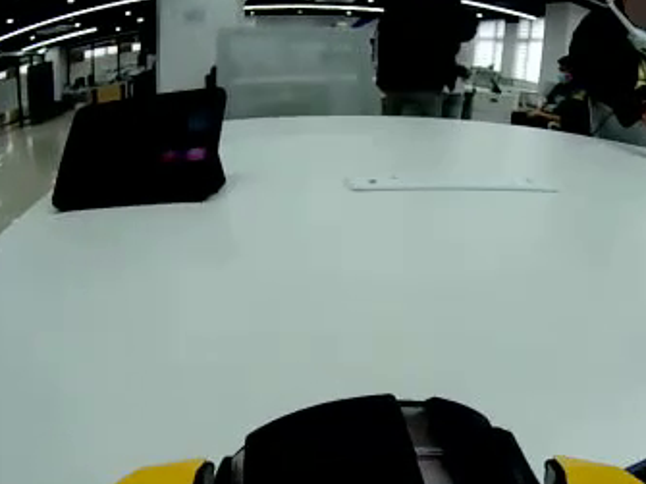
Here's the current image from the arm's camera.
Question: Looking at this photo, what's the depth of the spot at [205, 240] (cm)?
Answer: 36.5 cm

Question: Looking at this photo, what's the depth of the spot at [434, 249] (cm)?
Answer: 34.4 cm

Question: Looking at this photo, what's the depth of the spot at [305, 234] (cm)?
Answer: 37.2 cm

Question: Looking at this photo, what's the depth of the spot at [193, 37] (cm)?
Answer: 409.2 cm

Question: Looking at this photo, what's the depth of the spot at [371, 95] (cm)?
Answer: 113.6 cm

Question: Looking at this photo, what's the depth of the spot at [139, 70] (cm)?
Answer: 460.4 cm

